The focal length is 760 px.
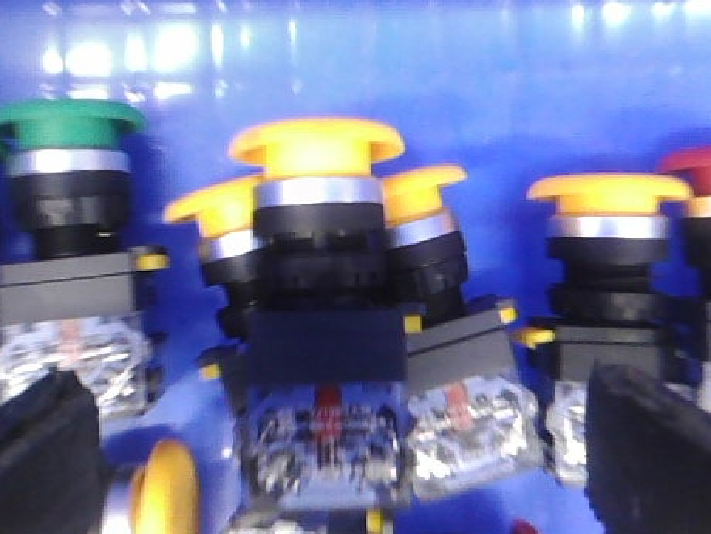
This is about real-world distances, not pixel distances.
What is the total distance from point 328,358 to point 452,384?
0.133 feet

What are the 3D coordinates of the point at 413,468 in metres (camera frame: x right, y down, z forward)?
(0.013, 0.047, 0.180)

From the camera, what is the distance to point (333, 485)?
15.0 centimetres

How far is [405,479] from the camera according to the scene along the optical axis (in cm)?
15.4

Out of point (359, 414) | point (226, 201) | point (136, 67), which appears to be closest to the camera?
point (359, 414)

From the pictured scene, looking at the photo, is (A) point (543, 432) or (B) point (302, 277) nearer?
(B) point (302, 277)

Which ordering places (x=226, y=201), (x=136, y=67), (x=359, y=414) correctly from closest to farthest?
(x=359, y=414) < (x=226, y=201) < (x=136, y=67)

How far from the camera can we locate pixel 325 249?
0.507 ft

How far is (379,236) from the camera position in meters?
0.158

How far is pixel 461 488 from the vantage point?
0.181 meters

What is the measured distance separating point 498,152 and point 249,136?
84 millimetres

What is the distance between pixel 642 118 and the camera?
0.214 metres

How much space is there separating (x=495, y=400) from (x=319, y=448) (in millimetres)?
49

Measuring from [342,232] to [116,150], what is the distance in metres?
0.064

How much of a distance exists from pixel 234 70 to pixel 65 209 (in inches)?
2.49

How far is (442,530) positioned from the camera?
0.208 meters

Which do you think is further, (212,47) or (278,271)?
(212,47)

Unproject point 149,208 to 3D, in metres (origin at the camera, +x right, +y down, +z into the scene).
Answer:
(-0.056, -0.016, 0.207)

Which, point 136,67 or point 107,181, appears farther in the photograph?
point 136,67

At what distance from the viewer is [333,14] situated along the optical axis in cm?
21.2

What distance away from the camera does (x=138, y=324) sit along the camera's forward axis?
17.7cm

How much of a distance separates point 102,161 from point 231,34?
5.7cm

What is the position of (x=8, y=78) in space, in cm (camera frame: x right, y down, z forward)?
(-9.4, -5.1, 20.4)
